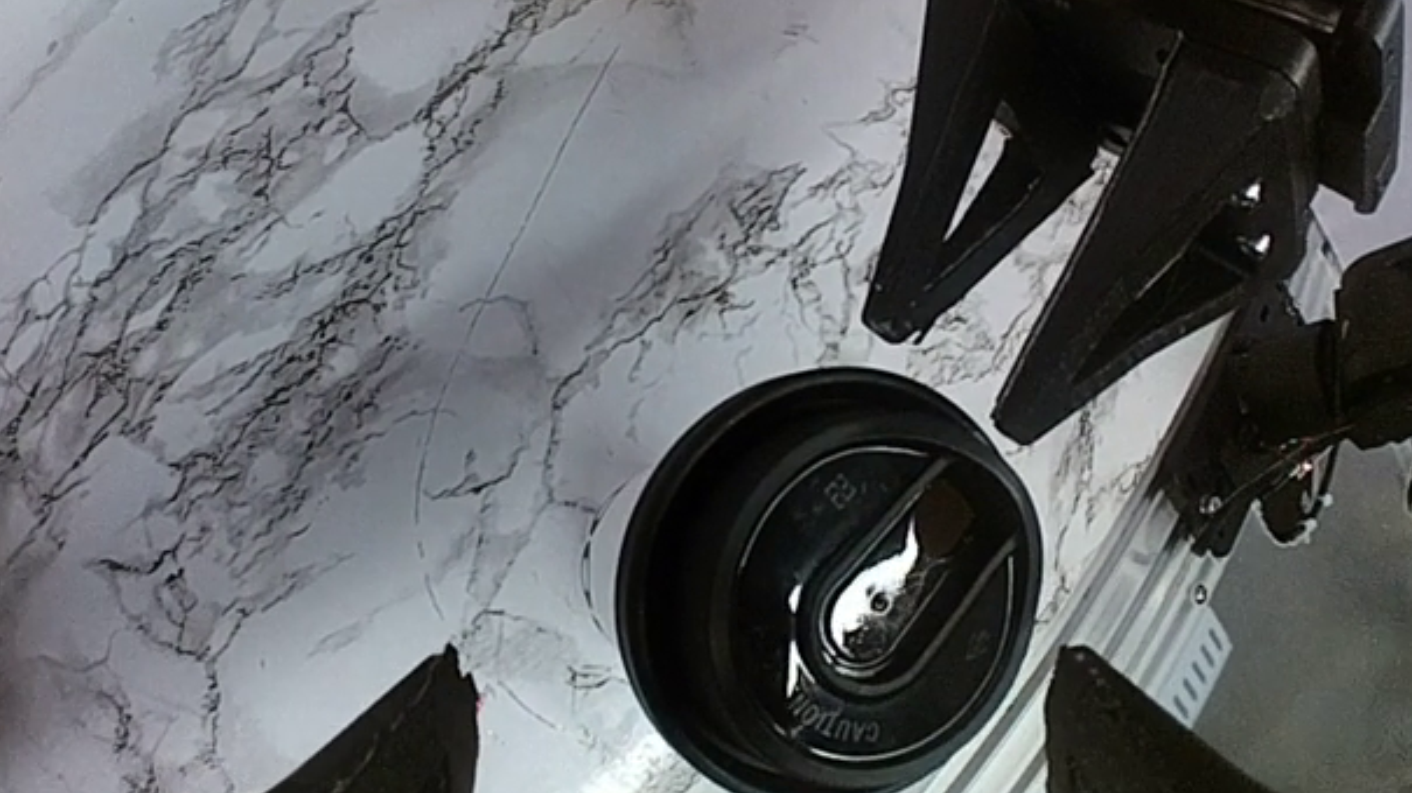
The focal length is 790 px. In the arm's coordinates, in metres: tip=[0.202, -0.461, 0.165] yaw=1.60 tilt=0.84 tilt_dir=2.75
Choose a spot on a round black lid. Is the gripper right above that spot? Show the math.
Round black lid: at (827, 574)
Going straight down, the gripper lands at: (682, 670)
Offset right in the image ~ 0.024 m
Offset up in the image ~ 0.016 m
Image right, in the arm's axes = (cos(yaw), sin(yaw)) = (cos(1.60), sin(1.60)) = (-0.029, 1.000)
Image up, in the arm's axes = (-sin(yaw), cos(yaw)) = (-1.000, -0.029)
Move = offset right * image right + offset up * image up = 0.024 * (-0.029, 1.000) + 0.016 * (-1.000, -0.029) = (-0.017, 0.024) m
Target = tip + move = (0.202, -0.461) + (-0.017, 0.024) = (0.185, -0.437) m
Length of the move = sqrt((-0.017)**2 + 0.024**2) = 0.029 m
Lined up (within 0.02 m)? 0.029 >= 0.02, so no
